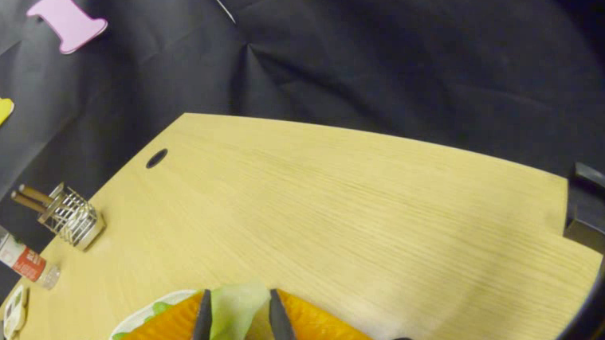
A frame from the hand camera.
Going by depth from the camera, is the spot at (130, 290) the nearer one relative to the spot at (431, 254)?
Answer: No
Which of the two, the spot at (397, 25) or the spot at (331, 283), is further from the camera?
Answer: The spot at (397, 25)
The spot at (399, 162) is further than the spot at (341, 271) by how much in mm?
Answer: ~62 mm
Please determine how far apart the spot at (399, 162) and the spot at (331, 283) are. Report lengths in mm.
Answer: ~135 mm
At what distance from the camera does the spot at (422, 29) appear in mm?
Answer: ~412 mm
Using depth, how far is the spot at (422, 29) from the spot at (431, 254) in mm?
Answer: ~508 mm
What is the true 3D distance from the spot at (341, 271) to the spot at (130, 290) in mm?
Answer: ~222 mm
